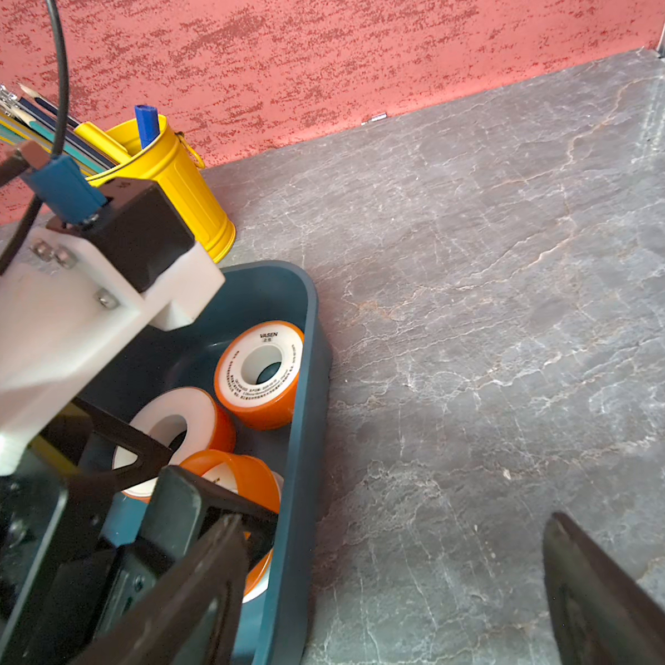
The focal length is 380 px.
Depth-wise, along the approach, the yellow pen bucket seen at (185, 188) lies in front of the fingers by 30 centimeters.
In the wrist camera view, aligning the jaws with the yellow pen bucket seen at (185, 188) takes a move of 19 centimeters to the left and 4 centimeters up.
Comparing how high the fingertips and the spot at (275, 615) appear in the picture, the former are higher.
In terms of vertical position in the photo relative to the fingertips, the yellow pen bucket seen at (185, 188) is further up.
